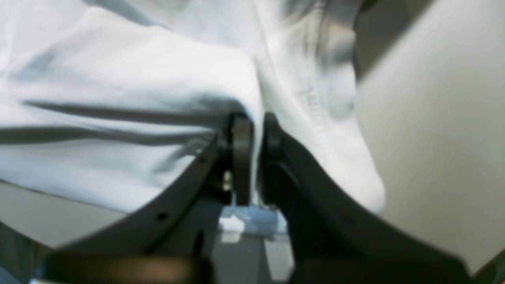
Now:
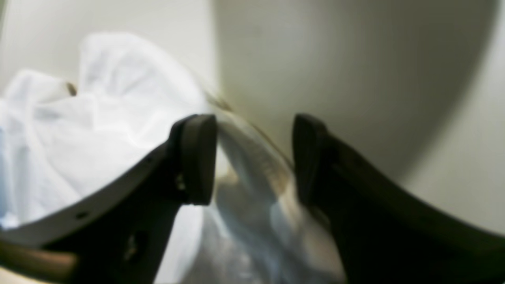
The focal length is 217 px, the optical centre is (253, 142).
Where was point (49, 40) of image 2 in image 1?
out of view
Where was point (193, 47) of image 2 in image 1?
out of view
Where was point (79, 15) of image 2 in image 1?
out of view
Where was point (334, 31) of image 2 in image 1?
out of view
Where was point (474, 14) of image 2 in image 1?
out of view
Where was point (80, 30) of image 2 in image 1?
out of view
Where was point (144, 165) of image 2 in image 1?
on the gripper
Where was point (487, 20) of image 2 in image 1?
out of view
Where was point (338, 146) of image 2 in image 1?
on the gripper
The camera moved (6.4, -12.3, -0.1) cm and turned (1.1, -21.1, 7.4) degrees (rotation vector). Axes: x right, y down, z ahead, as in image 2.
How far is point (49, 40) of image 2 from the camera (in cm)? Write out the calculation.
Same point in image 1: out of view, so can't triangulate
Depth by eye ≈ 25.9 cm
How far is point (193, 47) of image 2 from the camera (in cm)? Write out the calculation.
Same point in image 1: out of view, so can't triangulate
Depth by eye ≈ 15.5 cm
